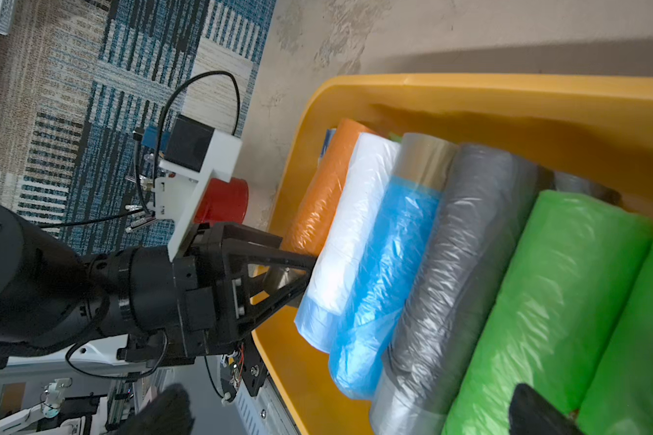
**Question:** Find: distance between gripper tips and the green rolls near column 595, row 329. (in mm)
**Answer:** 94

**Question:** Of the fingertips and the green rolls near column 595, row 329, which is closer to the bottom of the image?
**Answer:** the fingertips

